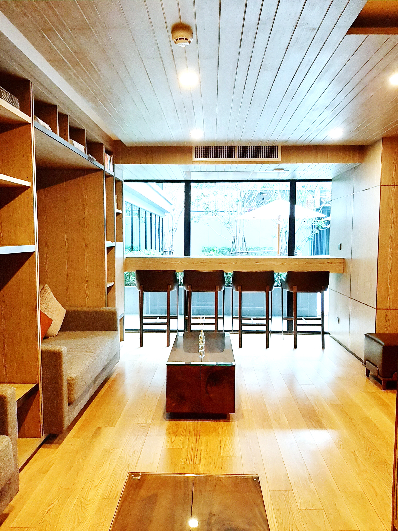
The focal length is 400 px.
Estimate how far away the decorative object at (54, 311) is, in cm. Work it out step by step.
Endpoints: (47, 284), (49, 337)
True span ≈ 50.5 cm
Span in the image = sqrt((49 - 47)^2 + (337 - 284)^2) = 53 px
Depth = focal length * true span / span in the image = 400 * 50.5 / 53 = 381.1 cm
